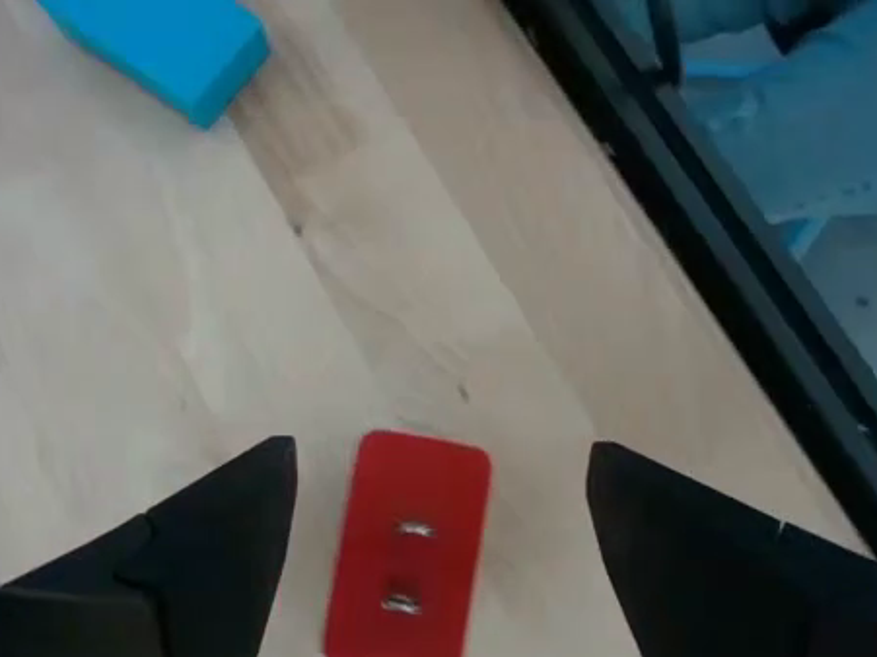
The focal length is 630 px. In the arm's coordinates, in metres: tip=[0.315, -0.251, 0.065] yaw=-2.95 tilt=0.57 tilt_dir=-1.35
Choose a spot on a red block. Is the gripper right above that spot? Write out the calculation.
Red block: pixel (407, 554)
Going straight down, the gripper lands at: (434, 470)
Error right in the image ≈ -0.005 m
Error up in the image ≈ -0.015 m
Image right, in the arm's axes = (cos(yaw), sin(yaw)) = (cos(-2.95), sin(-2.95)) = (-0.982, -0.190)
Image up, in the arm's axes = (-sin(yaw), cos(yaw)) = (0.190, -0.982)
Move = error right × image right + error up × image up = -0.005 × (-0.982, -0.190) + (-0.015) × (0.190, -0.982) = (0.002, 0.016) m
Goal = tip + move = (0.315, -0.251) + (0.002, 0.016) = (0.317, -0.235) m
Distance to move = √(0.002² + 0.016²) = 0.016 m
Lined up (within 0.02 m)? 0.016 < 0.02, so yes
